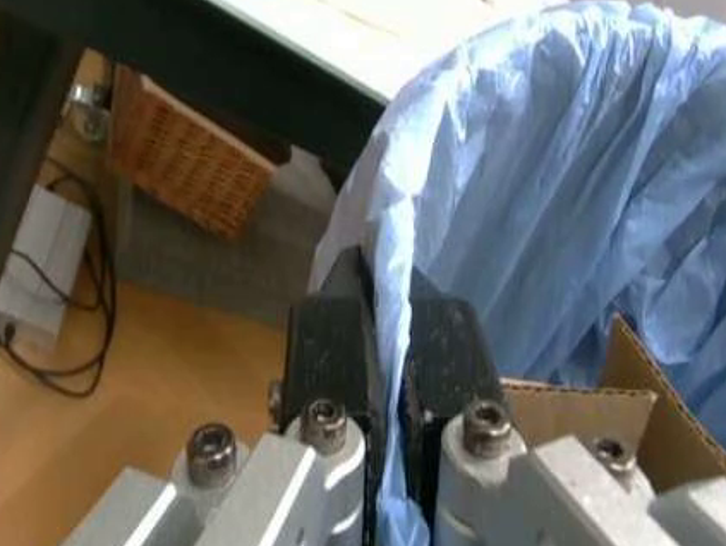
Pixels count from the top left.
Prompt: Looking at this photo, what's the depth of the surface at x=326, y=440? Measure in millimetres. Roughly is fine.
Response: 87 mm

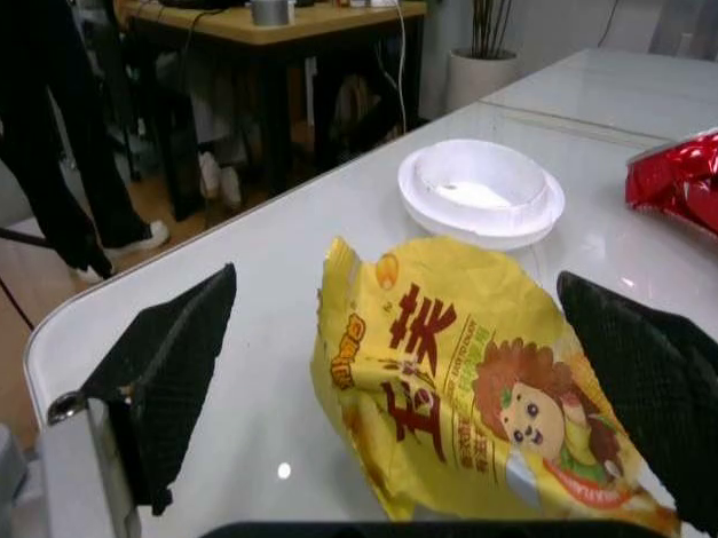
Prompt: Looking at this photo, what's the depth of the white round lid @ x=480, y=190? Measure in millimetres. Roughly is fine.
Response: 255 mm

